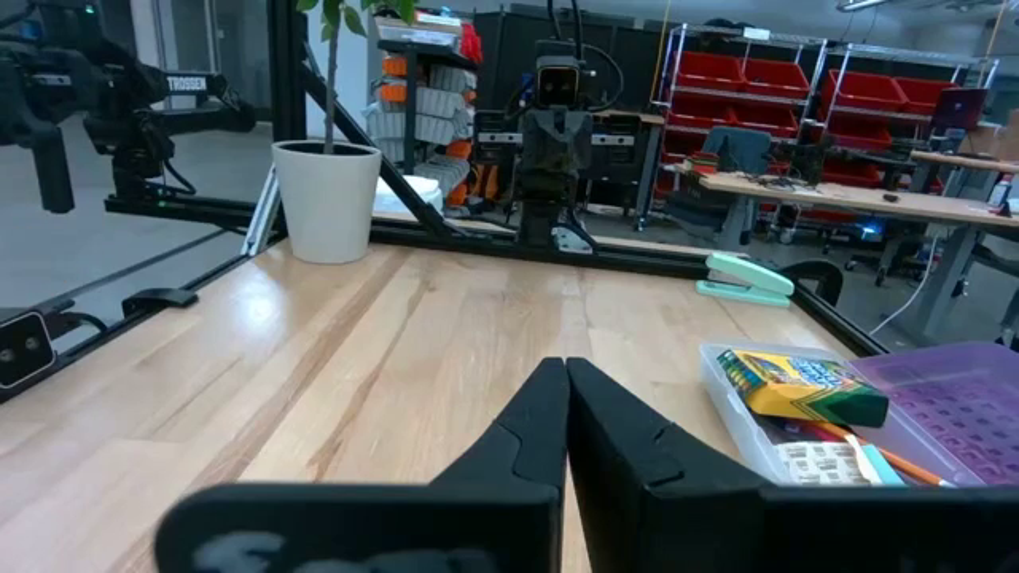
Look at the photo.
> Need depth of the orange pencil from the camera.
0.348 meters.
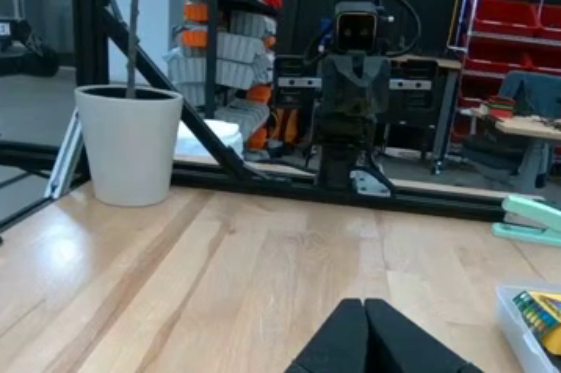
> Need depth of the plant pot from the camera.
0.602 meters.
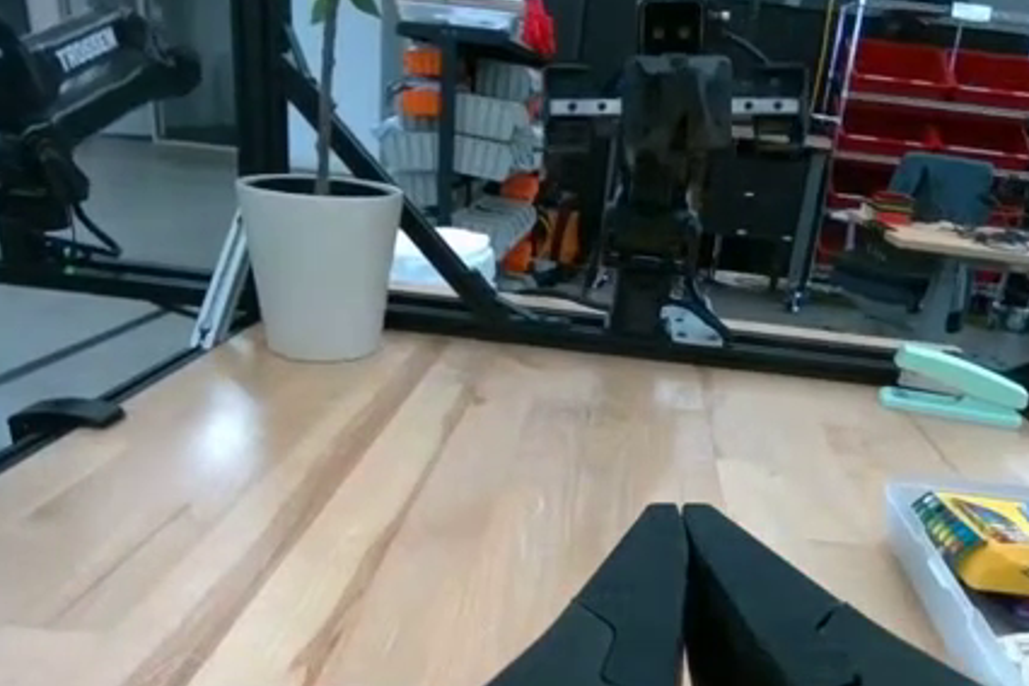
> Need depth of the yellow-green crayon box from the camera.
0.389 meters.
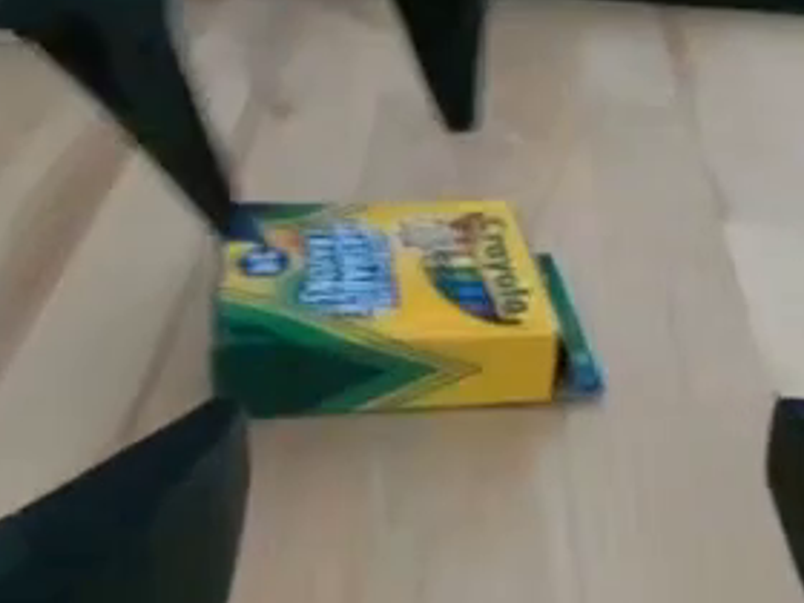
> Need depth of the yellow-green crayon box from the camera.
0.263 meters.
